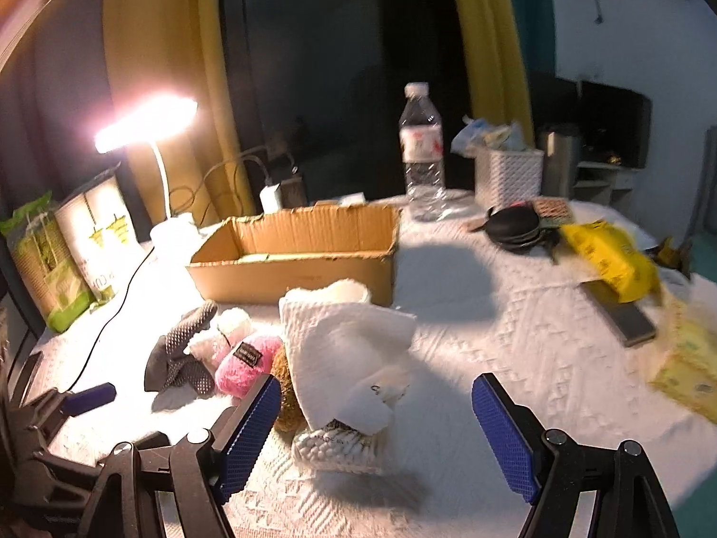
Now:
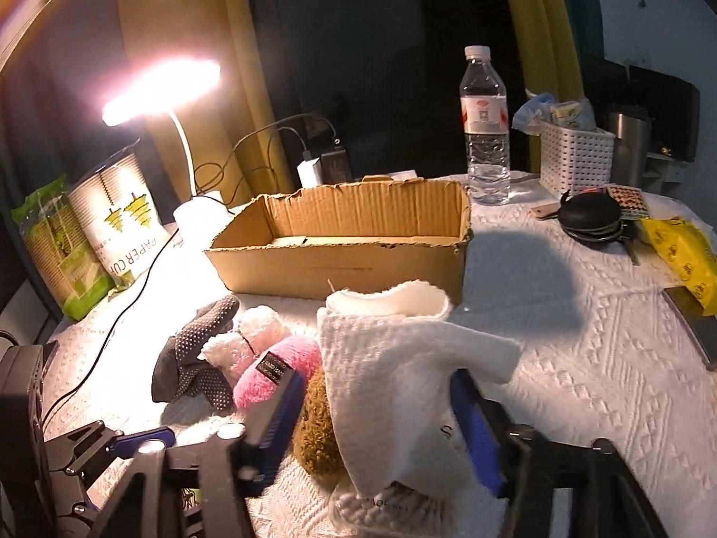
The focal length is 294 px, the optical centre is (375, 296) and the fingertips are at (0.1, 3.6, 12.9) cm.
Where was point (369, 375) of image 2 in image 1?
[312, 336]
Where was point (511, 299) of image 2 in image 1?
[435, 298]
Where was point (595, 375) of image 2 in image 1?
[506, 352]
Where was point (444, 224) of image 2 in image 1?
[381, 240]
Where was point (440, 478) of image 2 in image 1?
[371, 421]
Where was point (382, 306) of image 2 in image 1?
[321, 296]
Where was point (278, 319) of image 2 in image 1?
[249, 319]
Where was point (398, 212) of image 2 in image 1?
[344, 232]
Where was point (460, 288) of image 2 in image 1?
[390, 291]
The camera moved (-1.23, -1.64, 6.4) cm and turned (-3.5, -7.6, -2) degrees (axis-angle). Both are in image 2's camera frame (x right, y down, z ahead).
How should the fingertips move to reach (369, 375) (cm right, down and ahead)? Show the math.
In image 1: (312, 336)
Lens distortion: small
With the camera's turn undone = (312, 336) rotated by (3.5, 7.6, 2) degrees = (351, 316)
Shift in y = 316 − 375 = -59 px
Pixels from centre = 316 − 296 = 20 px
Depth = (focal length × move down − pixels from centre × move ahead) ÷ shift = (294 × (-1.64) − 20 × 6.4) ÷ (-59) = (-482.16 − 128) ÷ (-59) = -610.16 ÷ (-59) = 10.3 cm
Right of the camera = (x − centre x) × depth ÷ focal length = (369 − 375) × 10.3 ÷ 294 = -0.2 cm
Down from the camera = (y − centre y) × depth ÷ focal length = (375 − 296) × 10.3 ÷ 294 = 2.8 cm
From the fingertips = (right, down, depth) − fingertips = (-0.2, 2.8, 10.3) − (0.1, 3.6, 12.9) = (-0.3, -0.8, -2.6) cm
Would the fingertips close on that exact spot? maybe
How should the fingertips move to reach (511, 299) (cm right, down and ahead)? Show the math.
In image 1: (435, 298)
Lens distortion: too large to triangulate
Estimated depth ≈ 23.7 cm
Right of the camera ≈ 11.8 cm
Down from the camera ≈ 0.3 cm
From the fingertips = (right, down, depth) − fingertips = (11.8, 0.3, 23.7) − (0.1, 3.6, 12.9) = (11.7, -3.3, 10.8) cm
Would the fingertips close on that exact spot? no
